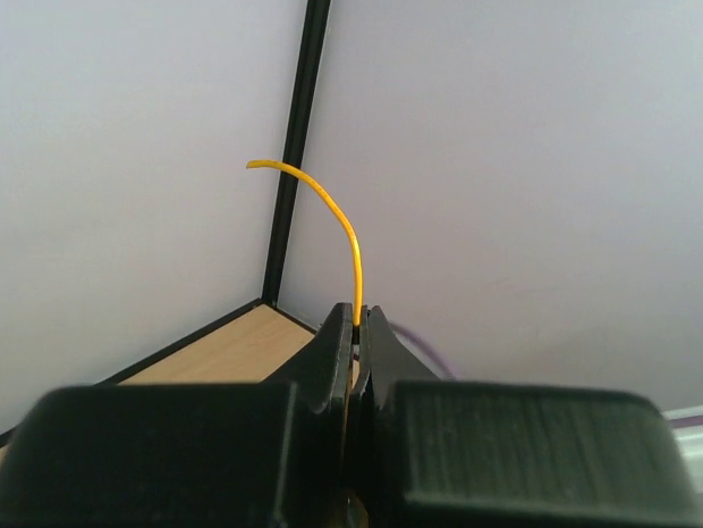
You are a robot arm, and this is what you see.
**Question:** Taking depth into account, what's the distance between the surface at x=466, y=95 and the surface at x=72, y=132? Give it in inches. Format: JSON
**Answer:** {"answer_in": 22.1}

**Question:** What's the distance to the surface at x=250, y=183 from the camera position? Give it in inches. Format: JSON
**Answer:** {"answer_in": 33.4}

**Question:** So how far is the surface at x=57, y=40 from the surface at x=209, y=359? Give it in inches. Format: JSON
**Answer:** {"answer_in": 21.3}

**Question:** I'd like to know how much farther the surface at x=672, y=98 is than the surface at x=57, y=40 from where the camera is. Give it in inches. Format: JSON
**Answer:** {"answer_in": 3.9}

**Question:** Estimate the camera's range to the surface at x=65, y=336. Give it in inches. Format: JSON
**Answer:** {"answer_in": 25.6}

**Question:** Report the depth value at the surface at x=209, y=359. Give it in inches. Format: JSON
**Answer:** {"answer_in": 32.2}

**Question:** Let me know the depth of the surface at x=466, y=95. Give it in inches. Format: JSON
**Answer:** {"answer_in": 27.8}

